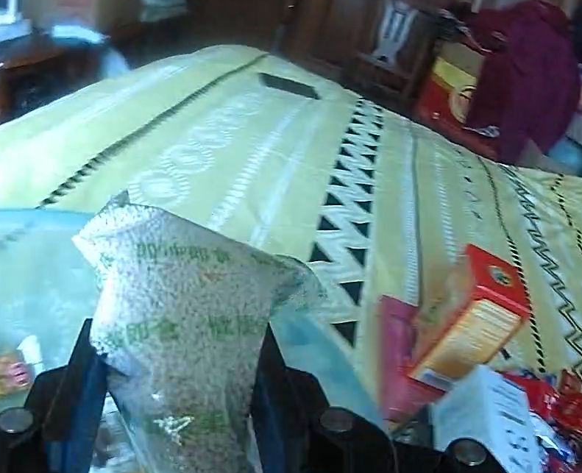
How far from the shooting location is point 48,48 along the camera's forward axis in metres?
1.124

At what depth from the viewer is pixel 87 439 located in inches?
2.88

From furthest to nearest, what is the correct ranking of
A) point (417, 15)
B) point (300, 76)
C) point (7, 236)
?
point (417, 15) → point (300, 76) → point (7, 236)

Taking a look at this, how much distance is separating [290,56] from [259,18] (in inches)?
15.98

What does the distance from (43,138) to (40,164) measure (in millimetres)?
64

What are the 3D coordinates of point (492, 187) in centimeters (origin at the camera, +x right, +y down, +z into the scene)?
(54.1, -12.0, 110.7)

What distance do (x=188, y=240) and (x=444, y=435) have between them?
12.20 inches

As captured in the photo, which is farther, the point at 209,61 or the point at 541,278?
the point at 209,61

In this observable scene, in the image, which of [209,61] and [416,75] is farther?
[416,75]

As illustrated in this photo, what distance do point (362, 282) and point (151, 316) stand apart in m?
0.507

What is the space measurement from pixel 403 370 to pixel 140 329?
42.6 centimetres

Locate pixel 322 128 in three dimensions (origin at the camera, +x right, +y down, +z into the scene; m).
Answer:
(0.073, -0.228, 0.950)

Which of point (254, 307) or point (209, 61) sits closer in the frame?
point (254, 307)

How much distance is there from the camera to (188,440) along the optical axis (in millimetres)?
78

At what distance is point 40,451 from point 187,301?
41mm

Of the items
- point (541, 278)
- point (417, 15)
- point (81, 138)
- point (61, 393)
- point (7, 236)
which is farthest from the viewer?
point (417, 15)

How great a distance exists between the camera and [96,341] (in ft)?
0.279

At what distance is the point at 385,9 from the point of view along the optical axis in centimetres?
183.6

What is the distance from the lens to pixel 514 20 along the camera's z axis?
1.504 meters

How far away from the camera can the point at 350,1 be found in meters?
1.893

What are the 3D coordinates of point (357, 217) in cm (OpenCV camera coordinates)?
(10.4, -2.9, 69.9)

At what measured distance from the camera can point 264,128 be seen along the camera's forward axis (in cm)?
82.4

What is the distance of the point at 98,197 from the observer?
49.2 centimetres
